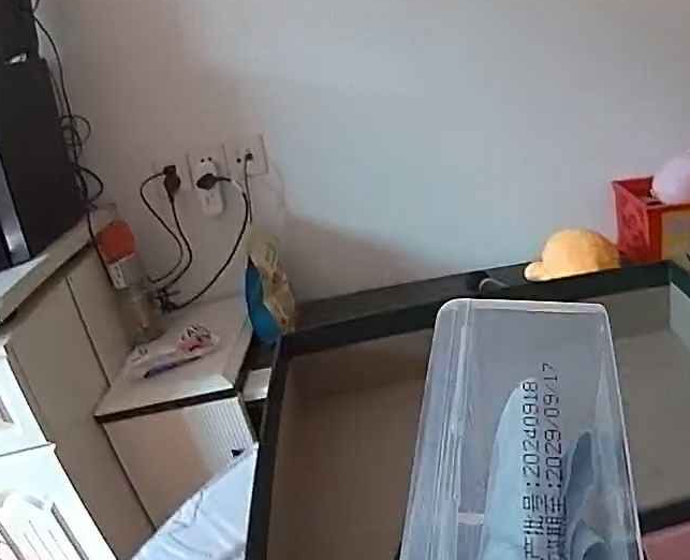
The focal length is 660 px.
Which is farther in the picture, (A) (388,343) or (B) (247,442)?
(B) (247,442)

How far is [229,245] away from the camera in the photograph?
1450mm

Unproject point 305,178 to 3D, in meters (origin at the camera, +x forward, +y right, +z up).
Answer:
(1.413, -0.090, 0.217)

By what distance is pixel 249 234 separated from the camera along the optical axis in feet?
4.525

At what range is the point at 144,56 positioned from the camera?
133.3 cm

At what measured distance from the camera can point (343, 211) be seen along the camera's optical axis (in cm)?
143.4

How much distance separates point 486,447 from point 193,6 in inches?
54.80

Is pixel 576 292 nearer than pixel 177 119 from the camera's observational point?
Yes

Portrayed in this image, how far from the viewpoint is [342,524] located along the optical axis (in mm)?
333

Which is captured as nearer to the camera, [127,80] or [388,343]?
[388,343]

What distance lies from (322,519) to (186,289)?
3.935 ft

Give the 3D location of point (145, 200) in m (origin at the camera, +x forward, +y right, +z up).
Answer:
(1.426, -0.449, 0.186)

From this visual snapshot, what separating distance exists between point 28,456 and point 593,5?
1386 millimetres

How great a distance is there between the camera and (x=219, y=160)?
140.6cm

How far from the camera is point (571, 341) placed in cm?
11.1

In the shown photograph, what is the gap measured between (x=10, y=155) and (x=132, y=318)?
45.6 cm

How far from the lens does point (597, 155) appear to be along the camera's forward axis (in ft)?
4.450
